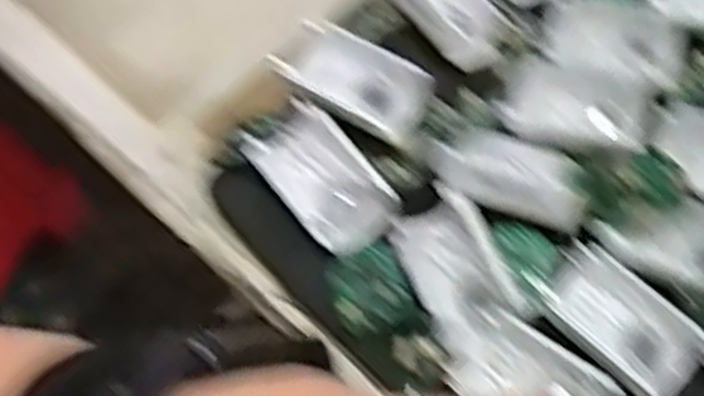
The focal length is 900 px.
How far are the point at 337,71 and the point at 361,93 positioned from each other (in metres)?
0.01

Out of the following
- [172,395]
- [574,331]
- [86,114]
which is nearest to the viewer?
[172,395]

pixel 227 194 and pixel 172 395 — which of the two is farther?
pixel 227 194

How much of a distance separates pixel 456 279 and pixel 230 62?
0.16m

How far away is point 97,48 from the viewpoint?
450mm

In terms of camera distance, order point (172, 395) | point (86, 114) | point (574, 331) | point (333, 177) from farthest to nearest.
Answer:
point (86, 114), point (333, 177), point (574, 331), point (172, 395)

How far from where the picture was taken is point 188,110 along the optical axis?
0.43 metres

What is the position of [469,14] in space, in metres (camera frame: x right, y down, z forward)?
(0.053, -0.082, 0.401)

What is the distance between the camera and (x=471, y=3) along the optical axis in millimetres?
402

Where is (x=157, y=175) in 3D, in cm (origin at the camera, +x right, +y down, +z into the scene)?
(-8.4, -1.0, 42.0)

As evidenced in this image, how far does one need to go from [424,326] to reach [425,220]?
48mm

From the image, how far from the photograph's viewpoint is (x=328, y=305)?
36.2 cm

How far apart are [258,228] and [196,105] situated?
0.254 feet

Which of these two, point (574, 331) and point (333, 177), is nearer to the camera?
point (574, 331)

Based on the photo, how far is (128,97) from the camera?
439 millimetres

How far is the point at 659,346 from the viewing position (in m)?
0.34

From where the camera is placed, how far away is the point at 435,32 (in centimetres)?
39.9

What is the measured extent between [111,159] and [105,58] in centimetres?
4.9

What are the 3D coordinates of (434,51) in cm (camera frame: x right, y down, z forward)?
(3.7, -6.5, 39.7)

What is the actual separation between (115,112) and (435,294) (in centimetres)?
18.1

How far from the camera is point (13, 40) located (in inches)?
18.17

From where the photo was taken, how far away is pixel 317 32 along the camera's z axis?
15.90 inches

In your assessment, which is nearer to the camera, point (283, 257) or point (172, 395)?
point (172, 395)
